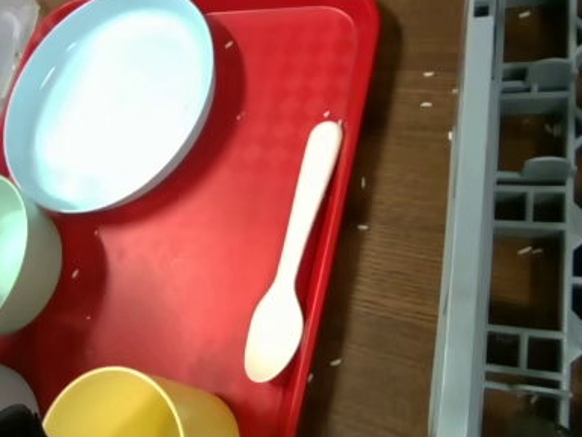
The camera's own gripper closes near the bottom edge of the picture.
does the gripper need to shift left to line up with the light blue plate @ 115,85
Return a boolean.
True

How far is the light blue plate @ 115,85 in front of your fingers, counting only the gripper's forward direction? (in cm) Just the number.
32.5

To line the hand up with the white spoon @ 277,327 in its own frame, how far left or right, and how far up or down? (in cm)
right by 0.3 and down by 8.0

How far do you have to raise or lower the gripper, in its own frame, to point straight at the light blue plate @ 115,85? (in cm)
up by 3.1

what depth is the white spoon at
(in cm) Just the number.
27.1

